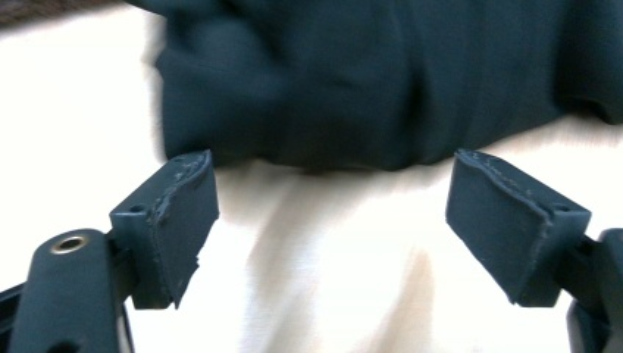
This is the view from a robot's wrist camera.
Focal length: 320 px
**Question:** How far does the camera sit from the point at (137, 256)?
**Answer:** about 7 cm

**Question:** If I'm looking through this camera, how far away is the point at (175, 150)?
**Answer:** about 11 cm

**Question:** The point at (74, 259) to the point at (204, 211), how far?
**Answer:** about 4 cm

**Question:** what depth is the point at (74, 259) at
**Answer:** about 6 cm

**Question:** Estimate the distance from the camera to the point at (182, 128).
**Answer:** about 11 cm

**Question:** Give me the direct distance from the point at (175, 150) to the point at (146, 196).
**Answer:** about 4 cm

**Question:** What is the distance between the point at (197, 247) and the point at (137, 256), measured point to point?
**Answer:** about 2 cm

